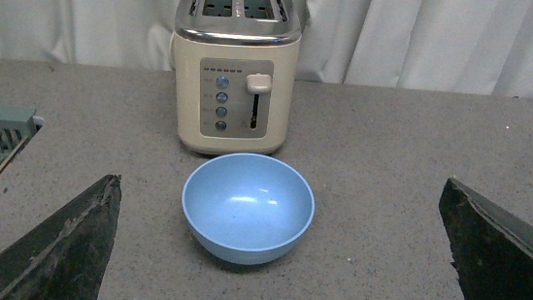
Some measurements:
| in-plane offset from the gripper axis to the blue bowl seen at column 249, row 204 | 0.1 cm left / 24.4 cm down |
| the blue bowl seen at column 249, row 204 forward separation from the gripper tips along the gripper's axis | 26.0 cm |
